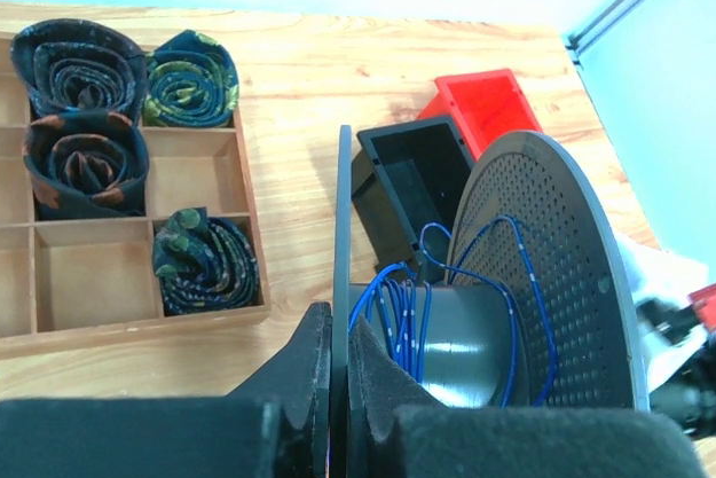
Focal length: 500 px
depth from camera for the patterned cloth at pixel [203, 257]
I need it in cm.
approx. 38.7cm
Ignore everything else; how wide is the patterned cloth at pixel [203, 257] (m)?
approx. 0.083m
